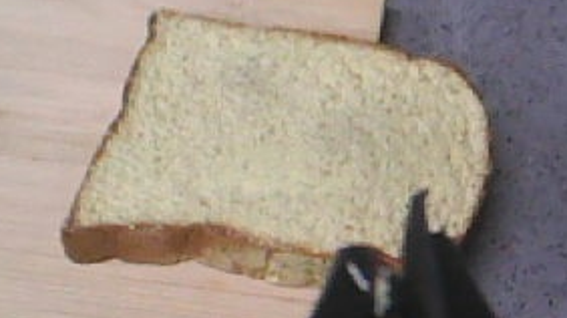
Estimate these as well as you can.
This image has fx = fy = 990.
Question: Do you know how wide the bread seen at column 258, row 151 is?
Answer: 13.9 cm.

